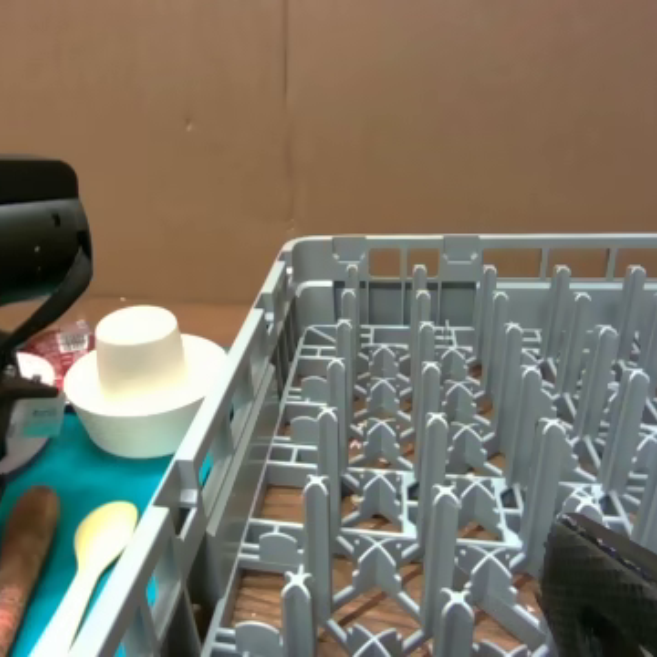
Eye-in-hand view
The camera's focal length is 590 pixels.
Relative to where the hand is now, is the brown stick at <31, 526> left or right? left
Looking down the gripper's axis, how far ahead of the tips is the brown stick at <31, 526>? ~184mm
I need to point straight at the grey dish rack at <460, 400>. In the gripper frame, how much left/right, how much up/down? right 141mm / down 151mm
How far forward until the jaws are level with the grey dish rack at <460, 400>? ~289mm
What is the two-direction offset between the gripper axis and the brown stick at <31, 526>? left 130mm / down 171mm
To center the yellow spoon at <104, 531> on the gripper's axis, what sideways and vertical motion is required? left 92mm / down 183mm
